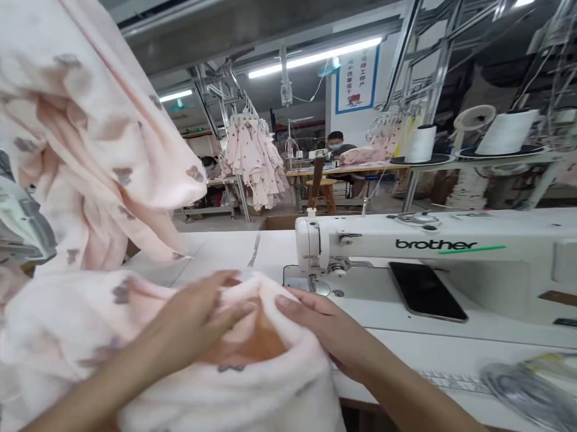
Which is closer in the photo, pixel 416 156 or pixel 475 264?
pixel 475 264

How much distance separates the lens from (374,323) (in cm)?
40.4

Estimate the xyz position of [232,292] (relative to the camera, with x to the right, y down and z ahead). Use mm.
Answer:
(-63, 114, 203)

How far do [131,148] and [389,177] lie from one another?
2.688 m

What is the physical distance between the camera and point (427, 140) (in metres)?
0.545

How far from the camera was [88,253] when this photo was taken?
0.963 feet

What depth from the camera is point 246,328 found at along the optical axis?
0.736 feet

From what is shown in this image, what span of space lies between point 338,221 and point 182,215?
8.343 ft

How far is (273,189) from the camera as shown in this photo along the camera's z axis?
2065mm

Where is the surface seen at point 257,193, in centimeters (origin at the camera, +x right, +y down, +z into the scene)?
(-34.8, -32.3, 202.4)

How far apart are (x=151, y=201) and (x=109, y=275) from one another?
17.2 cm

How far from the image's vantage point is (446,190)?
113.41 inches

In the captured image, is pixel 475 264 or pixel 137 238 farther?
pixel 475 264

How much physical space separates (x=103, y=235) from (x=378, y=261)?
65.8 centimetres

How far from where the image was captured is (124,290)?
159 mm

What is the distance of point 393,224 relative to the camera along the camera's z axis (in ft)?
1.145

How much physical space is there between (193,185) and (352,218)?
29.9cm

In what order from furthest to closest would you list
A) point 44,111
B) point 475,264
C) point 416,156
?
point 416,156 → point 475,264 → point 44,111

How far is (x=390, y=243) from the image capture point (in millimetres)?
342

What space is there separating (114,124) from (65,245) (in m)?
0.332

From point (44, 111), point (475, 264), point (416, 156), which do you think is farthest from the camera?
point (416, 156)

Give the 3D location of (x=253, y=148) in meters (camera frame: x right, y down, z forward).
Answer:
(-0.330, -0.850, 1.722)
